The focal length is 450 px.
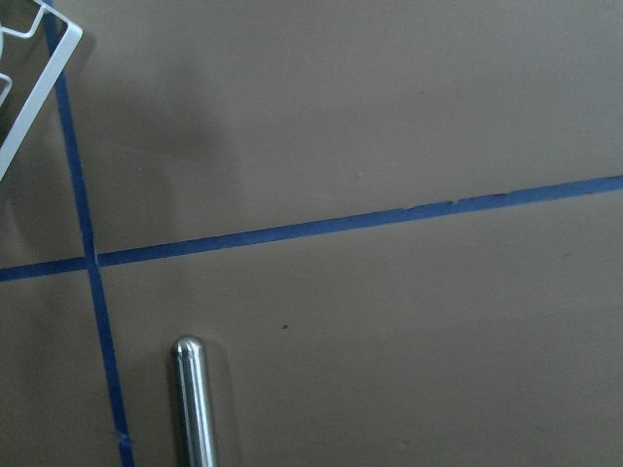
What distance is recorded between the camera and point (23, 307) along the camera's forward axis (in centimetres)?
34.2

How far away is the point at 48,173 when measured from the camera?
0.337 metres

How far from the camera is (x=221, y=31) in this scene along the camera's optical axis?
320mm

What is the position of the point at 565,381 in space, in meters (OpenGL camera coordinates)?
(0.170, -0.098, -0.304)

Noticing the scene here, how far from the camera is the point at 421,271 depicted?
0.311 m

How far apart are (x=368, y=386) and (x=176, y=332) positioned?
0.471ft

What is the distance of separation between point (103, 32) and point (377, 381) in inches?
12.56

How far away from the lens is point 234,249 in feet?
1.065

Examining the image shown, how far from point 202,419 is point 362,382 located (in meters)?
0.114

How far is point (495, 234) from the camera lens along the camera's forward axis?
30.6cm

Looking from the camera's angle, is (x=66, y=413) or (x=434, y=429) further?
(x=66, y=413)

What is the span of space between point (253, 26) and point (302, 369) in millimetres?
244

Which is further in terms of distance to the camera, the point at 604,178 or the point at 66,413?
the point at 66,413

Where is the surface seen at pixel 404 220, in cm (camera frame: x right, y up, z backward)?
(6.4, 1.1, -31.1)

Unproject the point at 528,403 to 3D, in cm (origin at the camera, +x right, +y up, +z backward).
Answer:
(14.7, -11.4, -30.7)

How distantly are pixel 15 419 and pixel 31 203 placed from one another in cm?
16.7

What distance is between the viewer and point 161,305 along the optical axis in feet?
1.087

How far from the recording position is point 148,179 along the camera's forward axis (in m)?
0.329

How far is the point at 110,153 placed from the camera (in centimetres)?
33.1

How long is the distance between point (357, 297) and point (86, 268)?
20.2cm

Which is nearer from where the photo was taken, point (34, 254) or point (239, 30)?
point (239, 30)
